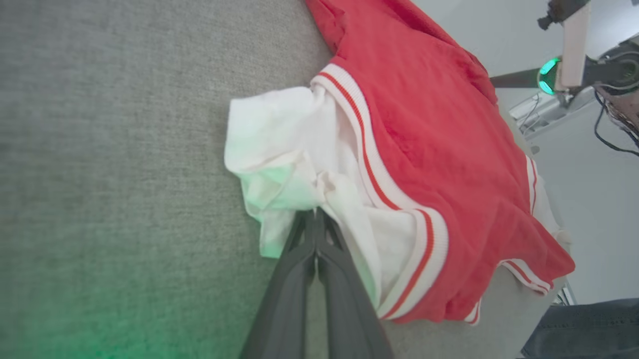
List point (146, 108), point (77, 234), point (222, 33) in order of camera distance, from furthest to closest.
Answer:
point (222, 33), point (146, 108), point (77, 234)

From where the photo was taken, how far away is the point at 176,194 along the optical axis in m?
0.088

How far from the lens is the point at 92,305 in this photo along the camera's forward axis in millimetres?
68

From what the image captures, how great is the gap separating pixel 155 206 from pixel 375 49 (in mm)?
165

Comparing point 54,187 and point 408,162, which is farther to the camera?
point 408,162

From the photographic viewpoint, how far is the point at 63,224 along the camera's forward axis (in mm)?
70

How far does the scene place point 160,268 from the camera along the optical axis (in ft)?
0.259

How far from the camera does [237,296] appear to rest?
89 mm

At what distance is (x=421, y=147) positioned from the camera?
0.158 m

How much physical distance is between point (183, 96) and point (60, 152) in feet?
0.148

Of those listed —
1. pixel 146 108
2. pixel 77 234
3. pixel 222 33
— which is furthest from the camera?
pixel 222 33

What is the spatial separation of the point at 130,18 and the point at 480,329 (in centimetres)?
28.1

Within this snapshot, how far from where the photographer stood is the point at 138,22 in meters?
0.104

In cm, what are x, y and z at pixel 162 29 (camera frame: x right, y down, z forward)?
(-7.1, -6.6, 10.8)

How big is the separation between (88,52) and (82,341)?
0.100m

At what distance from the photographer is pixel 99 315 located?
0.222ft

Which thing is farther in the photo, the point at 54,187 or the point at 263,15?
the point at 263,15

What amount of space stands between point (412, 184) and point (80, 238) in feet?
0.480

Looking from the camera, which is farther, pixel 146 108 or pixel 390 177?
pixel 390 177

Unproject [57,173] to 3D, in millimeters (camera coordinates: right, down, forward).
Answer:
(-81, 0, 72)

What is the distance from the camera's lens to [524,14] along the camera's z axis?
628 mm

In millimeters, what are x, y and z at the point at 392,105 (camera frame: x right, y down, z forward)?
(47, -43, 153)
